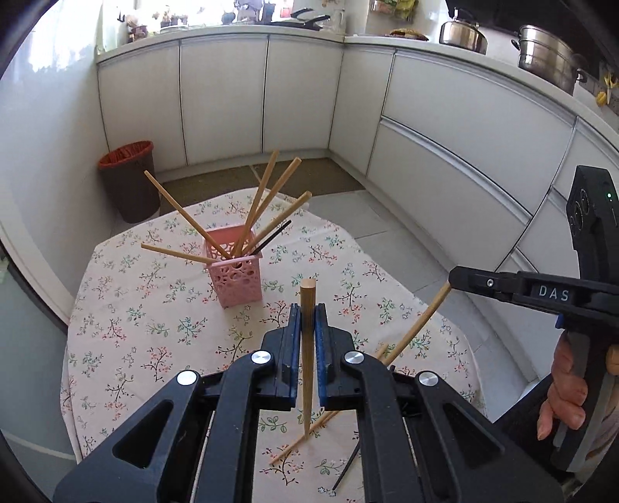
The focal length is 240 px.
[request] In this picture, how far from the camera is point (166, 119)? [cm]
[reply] 82.4
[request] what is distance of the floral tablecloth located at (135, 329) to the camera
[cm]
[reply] 29.2
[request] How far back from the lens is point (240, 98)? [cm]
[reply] 92.3
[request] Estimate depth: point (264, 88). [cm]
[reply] 93.3
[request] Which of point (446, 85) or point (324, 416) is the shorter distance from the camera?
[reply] point (324, 416)
